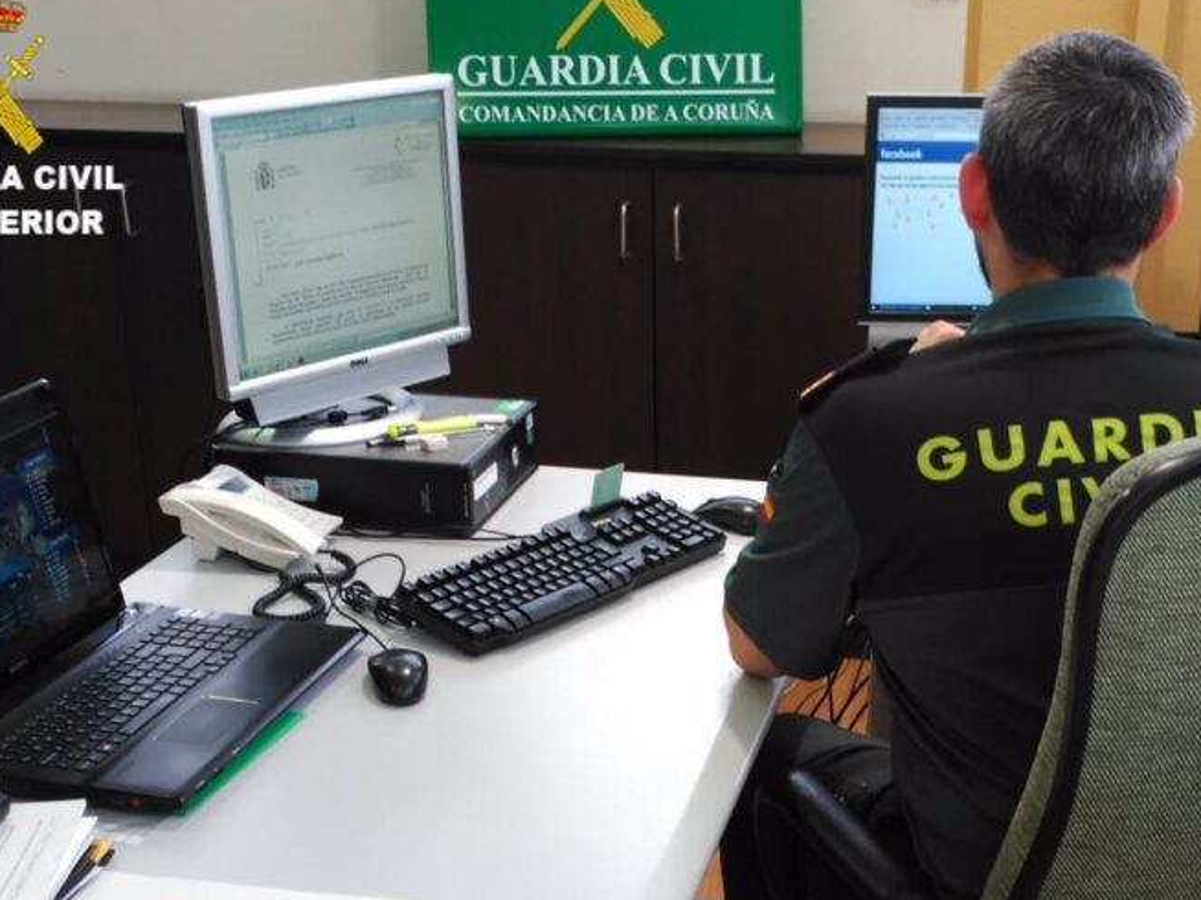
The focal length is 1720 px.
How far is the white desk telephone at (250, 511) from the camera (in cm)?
203.1
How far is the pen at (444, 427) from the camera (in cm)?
224.0
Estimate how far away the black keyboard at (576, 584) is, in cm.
194.4
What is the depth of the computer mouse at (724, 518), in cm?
212.7
